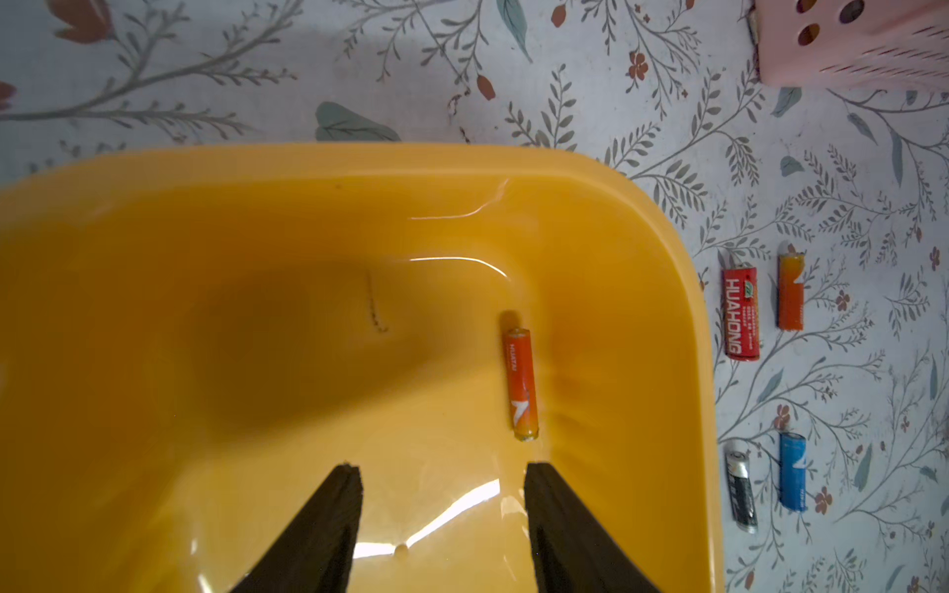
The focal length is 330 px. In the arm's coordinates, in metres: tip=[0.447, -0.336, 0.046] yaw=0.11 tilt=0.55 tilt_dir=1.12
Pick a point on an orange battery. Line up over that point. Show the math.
Orange battery: pixel (519, 359)
Spot straight below the gripper: (427, 436)
Offset right in the image: about 0.036 m
Offset up in the image: about 0.025 m
Image right, in the arm's axes = (cos(yaw), sin(yaw)) = (cos(0.11), sin(0.11)) = (0.994, 0.110)
Image up, in the arm's axes = (-sin(yaw), cos(yaw)) = (-0.110, 0.994)
Move = offset right * image right + offset up * image up = 0.036 * (0.994, 0.110) + 0.025 * (-0.110, 0.994) = (0.033, 0.029) m
Target = tip + move = (0.447, -0.336) + (0.033, 0.029) = (0.480, -0.307) m
Distance to move = sqrt(0.033^2 + 0.029^2) = 0.044 m
Already lined up (within 0.02 m)? 0.044 >= 0.02, so no
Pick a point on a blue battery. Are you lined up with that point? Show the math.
Blue battery: pixel (792, 441)
Spot straight below the gripper: (427, 436)
Offset right in the image: about 0.219 m
Offset up in the image: about -0.031 m
Image right, in the arm's axes = (cos(yaw), sin(yaw)) = (cos(0.11), sin(0.11)) = (0.994, 0.110)
Image up, in the arm's axes = (-sin(yaw), cos(yaw)) = (-0.110, 0.994)
Move = offset right * image right + offset up * image up = 0.219 * (0.994, 0.110) + (-0.031) * (-0.110, 0.994) = (0.221, -0.007) m
Target = tip + move = (0.447, -0.336) + (0.221, -0.007) = (0.668, -0.343) m
Distance to move = sqrt(0.221^2 + (-0.007)^2) = 0.221 m
Lined up (within 0.02 m)? 0.221 >= 0.02, so no
